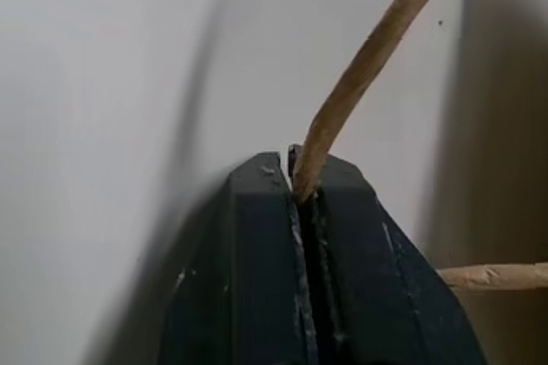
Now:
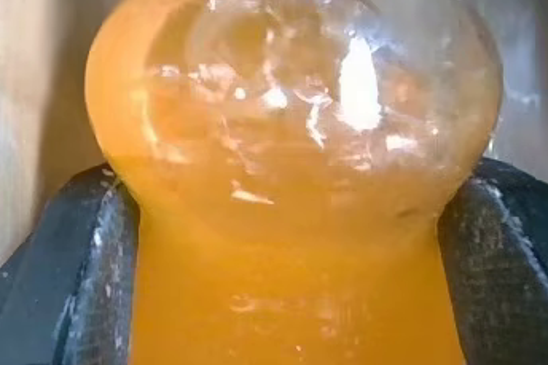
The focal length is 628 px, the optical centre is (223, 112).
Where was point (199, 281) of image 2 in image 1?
out of view
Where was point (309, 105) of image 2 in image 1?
out of view
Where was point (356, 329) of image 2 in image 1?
out of view
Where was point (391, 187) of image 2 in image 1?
out of view
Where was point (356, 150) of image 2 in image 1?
out of view
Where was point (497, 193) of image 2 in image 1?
on the gripper
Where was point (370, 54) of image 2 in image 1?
out of view
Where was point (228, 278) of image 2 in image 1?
out of view
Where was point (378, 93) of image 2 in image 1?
out of view
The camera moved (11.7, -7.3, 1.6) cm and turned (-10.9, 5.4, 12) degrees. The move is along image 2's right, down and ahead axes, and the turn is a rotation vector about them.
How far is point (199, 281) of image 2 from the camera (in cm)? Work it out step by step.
Match in image 1: out of view, so can't triangulate
Estimated depth ≈ 8.9 cm
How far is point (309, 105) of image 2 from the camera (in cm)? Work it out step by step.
Match in image 1: out of view, so can't triangulate
Estimated depth ≈ 7.5 cm
